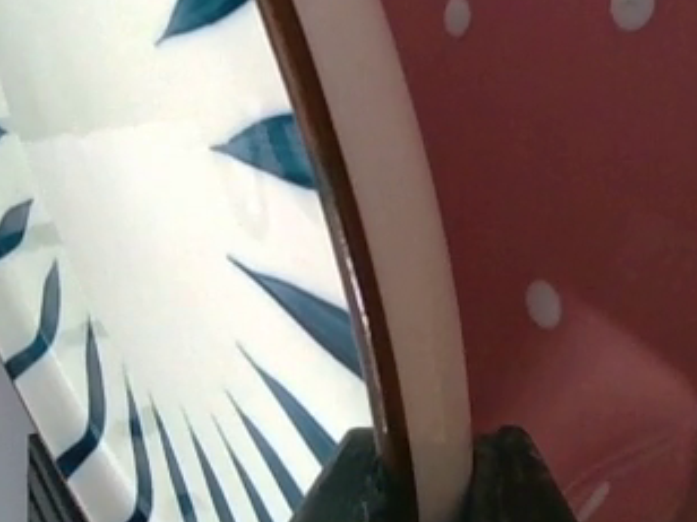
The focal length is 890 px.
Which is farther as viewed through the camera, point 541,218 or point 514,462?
point 541,218

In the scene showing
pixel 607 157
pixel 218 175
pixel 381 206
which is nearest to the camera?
pixel 381 206

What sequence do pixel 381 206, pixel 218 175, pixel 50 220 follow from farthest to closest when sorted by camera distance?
1. pixel 50 220
2. pixel 218 175
3. pixel 381 206

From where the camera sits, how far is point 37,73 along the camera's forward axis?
16.5 centimetres

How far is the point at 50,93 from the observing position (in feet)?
0.539

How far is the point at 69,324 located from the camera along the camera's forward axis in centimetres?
19.2

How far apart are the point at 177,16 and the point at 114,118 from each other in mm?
34

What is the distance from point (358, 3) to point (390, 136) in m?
0.010

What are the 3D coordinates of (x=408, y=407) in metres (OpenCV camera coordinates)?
(0.005, 0.011, 0.071)

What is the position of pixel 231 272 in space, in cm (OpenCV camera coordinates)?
(-1.7, 0.1, 13.3)

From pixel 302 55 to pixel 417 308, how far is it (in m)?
0.021

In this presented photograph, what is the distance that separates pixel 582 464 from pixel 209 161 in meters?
0.065

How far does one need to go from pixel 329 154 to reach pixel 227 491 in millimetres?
102

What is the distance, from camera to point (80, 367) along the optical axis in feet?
0.634

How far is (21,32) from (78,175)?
0.028 meters

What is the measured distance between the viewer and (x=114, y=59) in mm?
139

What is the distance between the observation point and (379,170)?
6.6 centimetres

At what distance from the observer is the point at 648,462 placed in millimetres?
102

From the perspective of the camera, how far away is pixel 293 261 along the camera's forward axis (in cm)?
11.8

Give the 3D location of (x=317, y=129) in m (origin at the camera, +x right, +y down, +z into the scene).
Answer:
(-0.002, -0.010, 0.064)

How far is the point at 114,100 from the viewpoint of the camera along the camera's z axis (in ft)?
0.474

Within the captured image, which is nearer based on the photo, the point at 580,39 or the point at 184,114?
the point at 580,39

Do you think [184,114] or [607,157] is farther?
[184,114]
